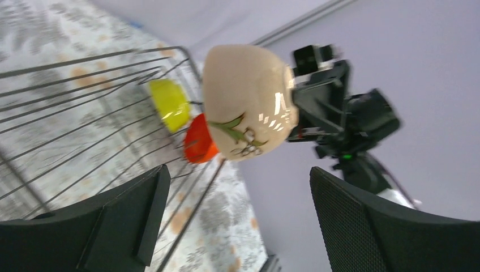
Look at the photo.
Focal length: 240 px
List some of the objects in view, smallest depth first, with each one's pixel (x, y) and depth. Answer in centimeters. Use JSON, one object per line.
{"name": "metal wire dish rack", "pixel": [72, 132], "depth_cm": 36.1}
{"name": "yellow plastic cup", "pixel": [168, 97], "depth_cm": 45.0}
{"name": "red plastic cup", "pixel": [199, 147], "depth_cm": 51.1}

